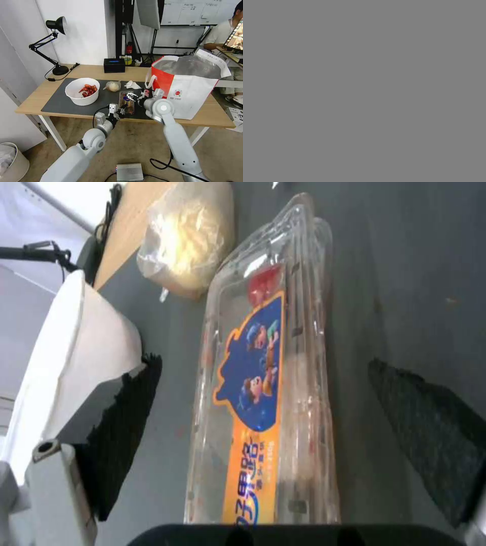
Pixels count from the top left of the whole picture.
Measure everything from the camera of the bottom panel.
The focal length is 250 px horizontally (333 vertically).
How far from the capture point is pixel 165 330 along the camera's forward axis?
306 millimetres

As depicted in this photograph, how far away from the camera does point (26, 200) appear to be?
728mm

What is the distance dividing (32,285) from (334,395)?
4.268 ft

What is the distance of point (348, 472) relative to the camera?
135mm

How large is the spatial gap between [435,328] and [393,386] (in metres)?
0.052

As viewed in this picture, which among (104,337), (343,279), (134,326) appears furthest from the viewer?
(134,326)

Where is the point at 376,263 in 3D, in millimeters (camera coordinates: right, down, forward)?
(83, -47, 155)

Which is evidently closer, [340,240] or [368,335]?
[368,335]

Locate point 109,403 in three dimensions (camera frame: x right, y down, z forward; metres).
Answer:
(-0.045, 0.010, 0.082)

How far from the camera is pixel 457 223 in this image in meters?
0.131

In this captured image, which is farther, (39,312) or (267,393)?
(39,312)

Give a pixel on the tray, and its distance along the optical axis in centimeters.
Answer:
(263, 395), 14.1 centimeters

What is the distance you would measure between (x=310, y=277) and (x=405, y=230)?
62 mm

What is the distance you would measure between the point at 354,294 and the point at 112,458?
150 millimetres

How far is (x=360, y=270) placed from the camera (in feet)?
0.526

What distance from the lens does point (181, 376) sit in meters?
0.260

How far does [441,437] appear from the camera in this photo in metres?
0.077

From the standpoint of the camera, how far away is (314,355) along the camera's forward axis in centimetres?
13.3
